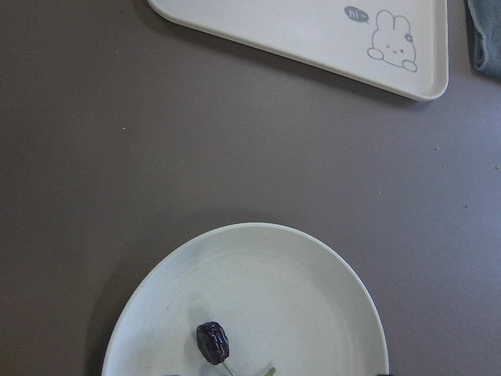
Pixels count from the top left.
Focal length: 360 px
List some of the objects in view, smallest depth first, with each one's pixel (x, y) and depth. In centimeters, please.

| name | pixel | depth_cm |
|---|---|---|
| dark dried fruit | [211, 338] | 24.1 |
| white round plate | [282, 299] | 27.8 |
| white rectangular tray | [400, 47] | 37.4 |
| blue-gray cloth | [485, 14] | 41.8 |

